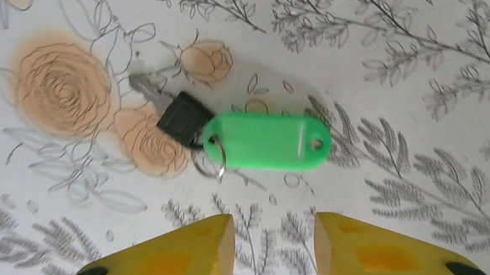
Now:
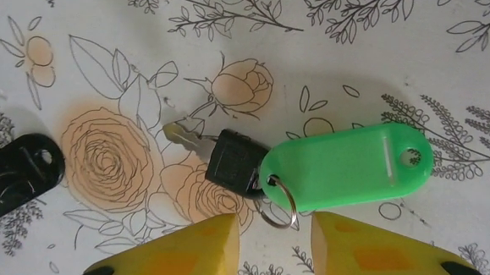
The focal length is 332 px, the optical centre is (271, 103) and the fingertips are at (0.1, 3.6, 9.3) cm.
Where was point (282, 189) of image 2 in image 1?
[219, 148]
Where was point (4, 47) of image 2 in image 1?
out of view
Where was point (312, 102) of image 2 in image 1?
[258, 87]
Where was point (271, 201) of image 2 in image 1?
[206, 155]
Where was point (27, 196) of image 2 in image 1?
out of view
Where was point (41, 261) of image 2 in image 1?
out of view
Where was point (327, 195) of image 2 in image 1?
[251, 159]
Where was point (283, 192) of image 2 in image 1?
[219, 151]
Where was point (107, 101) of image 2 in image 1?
[80, 39]
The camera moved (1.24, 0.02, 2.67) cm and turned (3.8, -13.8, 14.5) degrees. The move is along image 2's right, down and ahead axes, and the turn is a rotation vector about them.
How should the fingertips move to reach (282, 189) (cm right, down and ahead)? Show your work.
Same point in image 1: (219, 148)
Lens distortion: small
Without the rotation = (219, 148) rotated by (-3.8, 13.8, -14.5) degrees = (314, 172)
Parallax in x = 314 - 282 = 32 px
Pixels from centre = 314 - 271 = 43 px
Depth = (focal length · move right - pixels from centre · move ahead) / parallax = (332 · 1.24 - 43 · 2.67) / 32 = (411.68 - 114.81) / 32 = 296.87 / 32 = 9.3 cm
Right of the camera = (x - centre x) · depth / focal length = (282 - 271) · 9.3 / 332 = 0.3 cm
Down from the camera = (y - centre y) · depth / focal length = (189 - 103) · 9.3 / 332 = 2.4 cm
From the fingertips = (right, down, depth) - fingertips = (0.3, 2.4, 9.3) - (0.1, 3.6, 9.3) = (0.2, -1.2, 0.0) cm
Would the fingertips close on that exact spot? maybe
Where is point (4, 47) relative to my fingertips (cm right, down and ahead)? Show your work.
Same point in image 1: out of view, so can't triangulate
Estimated depth ≈ 11.4 cm
Right of the camera ≈ -9.3 cm
Down from the camera ≈ -2.0 cm
From the fingertips = (right, down, depth) - fingertips = (-9.3, -2.0, 11.4) - (0.1, 3.6, 9.3) = (-9.4, -5.6, 2.1) cm
Would the fingertips close on that exact spot? no
